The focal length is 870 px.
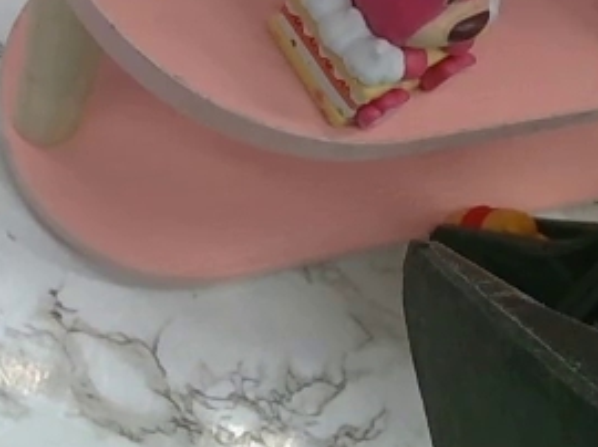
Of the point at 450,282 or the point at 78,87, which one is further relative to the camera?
the point at 78,87

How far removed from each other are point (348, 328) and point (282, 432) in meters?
0.062

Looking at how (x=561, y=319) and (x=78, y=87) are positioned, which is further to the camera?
(x=78, y=87)

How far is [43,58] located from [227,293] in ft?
0.529

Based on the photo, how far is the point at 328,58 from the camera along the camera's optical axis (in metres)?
0.231

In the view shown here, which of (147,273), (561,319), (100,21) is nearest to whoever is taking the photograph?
(561,319)

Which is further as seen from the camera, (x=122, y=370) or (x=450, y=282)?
(x=122, y=370)

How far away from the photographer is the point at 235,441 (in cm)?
40.8

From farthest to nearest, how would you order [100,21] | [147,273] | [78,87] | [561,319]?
[147,273]
[78,87]
[100,21]
[561,319]

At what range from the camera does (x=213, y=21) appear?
0.239 meters

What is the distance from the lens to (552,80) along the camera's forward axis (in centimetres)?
27.6

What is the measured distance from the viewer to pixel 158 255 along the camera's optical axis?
38.9 centimetres

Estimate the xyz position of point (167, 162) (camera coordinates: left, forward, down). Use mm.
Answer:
(62, 401, -29)

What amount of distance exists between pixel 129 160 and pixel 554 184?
229mm

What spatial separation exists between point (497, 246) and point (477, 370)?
0.280 meters

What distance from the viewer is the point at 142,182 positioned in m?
0.395

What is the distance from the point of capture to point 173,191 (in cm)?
39.9

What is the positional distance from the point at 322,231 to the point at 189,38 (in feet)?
0.652

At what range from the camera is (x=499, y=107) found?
0.872 feet

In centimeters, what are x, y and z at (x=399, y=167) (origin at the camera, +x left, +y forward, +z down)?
(-5.0, 44.7, -2.9)

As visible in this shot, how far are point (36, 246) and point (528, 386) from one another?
332 mm

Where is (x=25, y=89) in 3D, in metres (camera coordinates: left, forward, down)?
(0.112, 0.341, -0.055)

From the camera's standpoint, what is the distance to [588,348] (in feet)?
0.331
